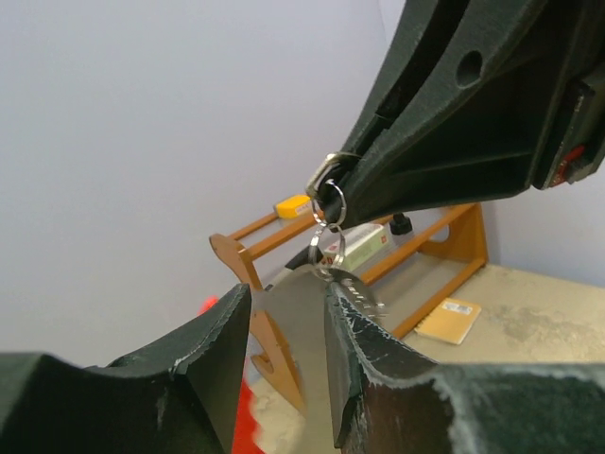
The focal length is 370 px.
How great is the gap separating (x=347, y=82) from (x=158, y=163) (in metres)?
0.414

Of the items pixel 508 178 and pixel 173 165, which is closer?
pixel 508 178

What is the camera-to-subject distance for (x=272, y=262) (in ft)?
2.200

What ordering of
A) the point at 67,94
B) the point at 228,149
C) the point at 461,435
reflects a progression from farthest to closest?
the point at 228,149
the point at 67,94
the point at 461,435

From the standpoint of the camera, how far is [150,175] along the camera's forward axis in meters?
0.573

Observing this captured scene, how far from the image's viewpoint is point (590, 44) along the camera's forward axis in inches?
3.66

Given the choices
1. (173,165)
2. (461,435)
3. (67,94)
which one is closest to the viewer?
(461,435)

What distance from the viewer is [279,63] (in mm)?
664

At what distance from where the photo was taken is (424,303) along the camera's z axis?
0.706 meters

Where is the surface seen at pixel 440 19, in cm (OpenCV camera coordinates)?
(4.1, -6.4, 11.1)

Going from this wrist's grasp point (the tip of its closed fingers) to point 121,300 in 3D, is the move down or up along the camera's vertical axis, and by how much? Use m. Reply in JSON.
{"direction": "down", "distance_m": 0.085}

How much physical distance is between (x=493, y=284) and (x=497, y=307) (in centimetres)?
7.6

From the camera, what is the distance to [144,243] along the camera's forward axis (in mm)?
581

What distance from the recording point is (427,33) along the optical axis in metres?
0.114

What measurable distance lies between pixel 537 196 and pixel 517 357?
309 mm

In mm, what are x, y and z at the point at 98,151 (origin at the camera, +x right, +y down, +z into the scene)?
(-303, -114, 529)

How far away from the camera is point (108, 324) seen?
1.859 ft

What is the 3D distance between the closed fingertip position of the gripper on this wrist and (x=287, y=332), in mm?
420

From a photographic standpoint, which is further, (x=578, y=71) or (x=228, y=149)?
(x=228, y=149)

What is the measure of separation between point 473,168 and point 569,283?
66.1 centimetres

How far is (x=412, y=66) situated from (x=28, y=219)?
56.1 cm

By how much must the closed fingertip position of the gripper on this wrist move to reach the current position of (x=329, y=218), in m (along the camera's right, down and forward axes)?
(0.017, -0.029, 0.000)

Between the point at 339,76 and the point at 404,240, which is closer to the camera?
the point at 404,240

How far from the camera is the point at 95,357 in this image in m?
0.560

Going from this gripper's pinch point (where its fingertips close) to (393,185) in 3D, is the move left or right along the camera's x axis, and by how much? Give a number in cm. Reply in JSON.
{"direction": "right", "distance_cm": 4.1}

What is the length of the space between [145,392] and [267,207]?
2.127 feet

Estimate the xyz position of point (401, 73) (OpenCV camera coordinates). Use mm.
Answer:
(31, -52, 122)
